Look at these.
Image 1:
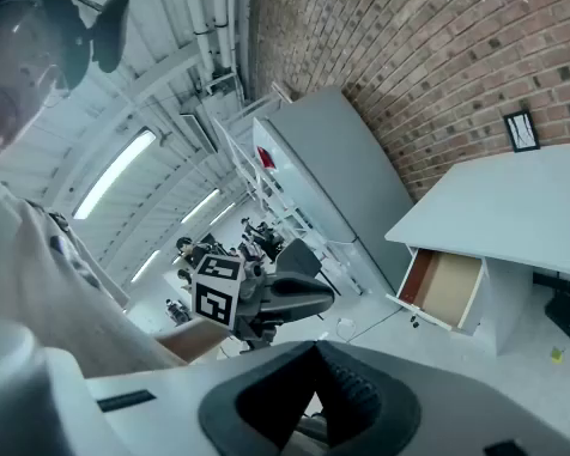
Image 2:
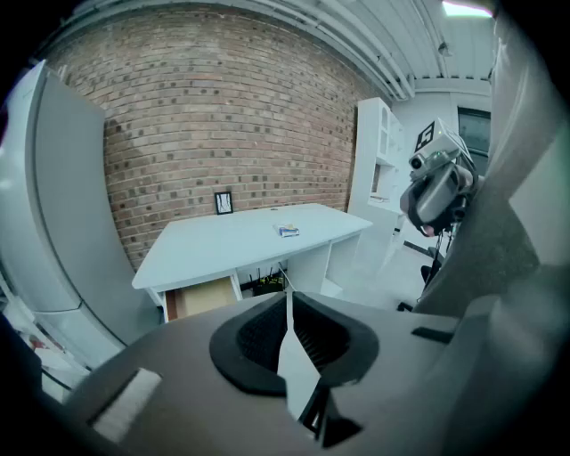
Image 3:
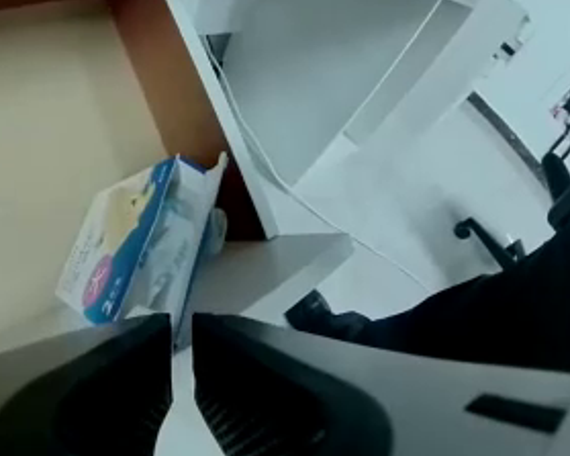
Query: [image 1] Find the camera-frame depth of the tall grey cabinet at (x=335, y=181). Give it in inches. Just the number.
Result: 38
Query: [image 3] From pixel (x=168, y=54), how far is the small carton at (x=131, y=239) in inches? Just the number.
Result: 6
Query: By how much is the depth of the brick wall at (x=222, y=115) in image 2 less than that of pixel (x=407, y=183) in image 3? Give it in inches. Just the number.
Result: 24
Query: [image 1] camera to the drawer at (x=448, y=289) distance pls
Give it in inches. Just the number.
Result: 19
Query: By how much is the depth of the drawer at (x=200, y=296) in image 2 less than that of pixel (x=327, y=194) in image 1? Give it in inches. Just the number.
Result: 18
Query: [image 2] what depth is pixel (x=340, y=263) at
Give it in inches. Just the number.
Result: 43
